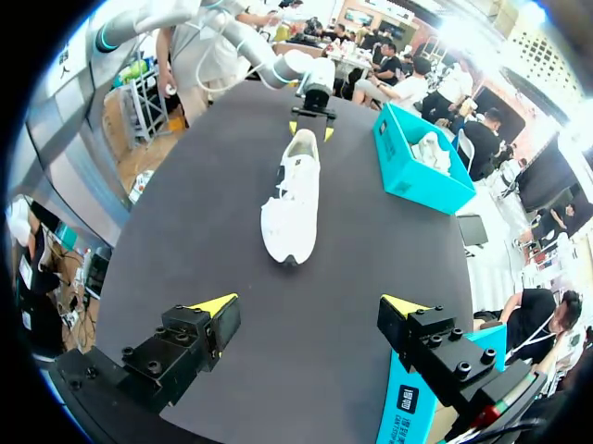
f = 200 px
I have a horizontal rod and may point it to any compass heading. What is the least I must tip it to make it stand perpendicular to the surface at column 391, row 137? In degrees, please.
Roughly 0°.

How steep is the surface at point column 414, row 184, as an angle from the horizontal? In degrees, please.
Roughly 90°.

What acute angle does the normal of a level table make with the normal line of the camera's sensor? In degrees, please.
Roughly 31°.

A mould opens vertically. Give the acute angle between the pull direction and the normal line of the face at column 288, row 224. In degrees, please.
Roughly 17°.

